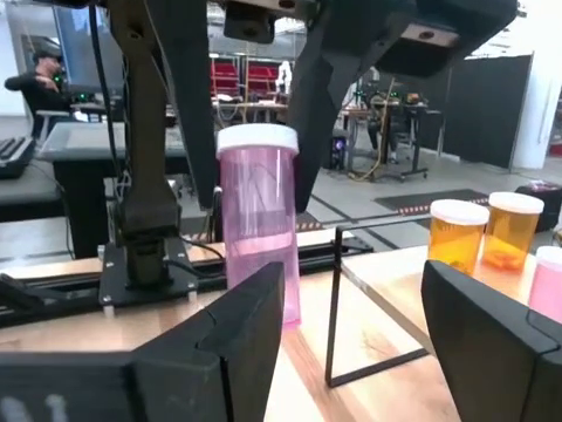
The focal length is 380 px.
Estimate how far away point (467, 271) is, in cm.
31.7
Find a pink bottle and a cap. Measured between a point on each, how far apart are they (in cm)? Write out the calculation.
Pink bottle: at (258, 145), depth ≈ 11.6 cm
Cap: at (515, 203), depth ≈ 33.6 cm
Offset across the image ≈ 19.4 cm
Depth offset = 33.6 - 11.6 = 22.0 cm
Distance = sqrt(offset across the image^2 + depth offset^2) = sqrt(19.4^2 + 22.0^2) = 29.3 cm
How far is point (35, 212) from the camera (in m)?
0.76
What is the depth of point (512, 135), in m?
5.00
